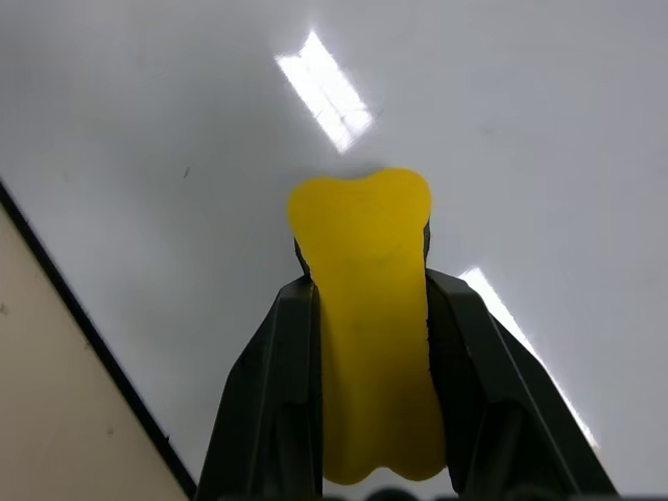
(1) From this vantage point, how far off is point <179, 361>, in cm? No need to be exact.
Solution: 11
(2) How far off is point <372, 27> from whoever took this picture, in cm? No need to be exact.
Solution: 11
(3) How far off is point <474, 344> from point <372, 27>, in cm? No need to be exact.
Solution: 9
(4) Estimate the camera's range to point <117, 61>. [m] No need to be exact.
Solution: 0.11
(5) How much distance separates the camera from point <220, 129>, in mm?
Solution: 111
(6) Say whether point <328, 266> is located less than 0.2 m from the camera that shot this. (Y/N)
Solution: Y
